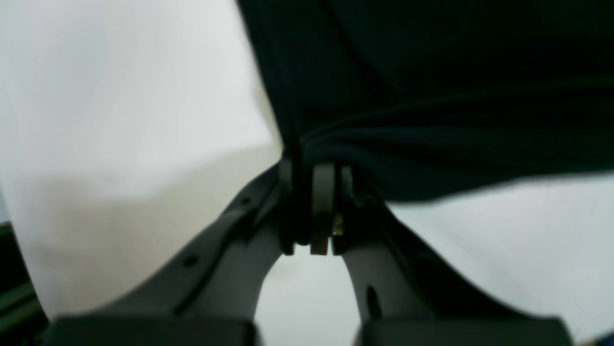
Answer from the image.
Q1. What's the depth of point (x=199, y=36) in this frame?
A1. 17.8 cm

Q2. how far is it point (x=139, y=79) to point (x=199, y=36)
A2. 6.2 cm

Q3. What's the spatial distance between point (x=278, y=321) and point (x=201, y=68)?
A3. 20.1 cm

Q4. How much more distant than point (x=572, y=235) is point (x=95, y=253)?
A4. 10.5 cm

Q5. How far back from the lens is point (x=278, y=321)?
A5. 21.0 cm

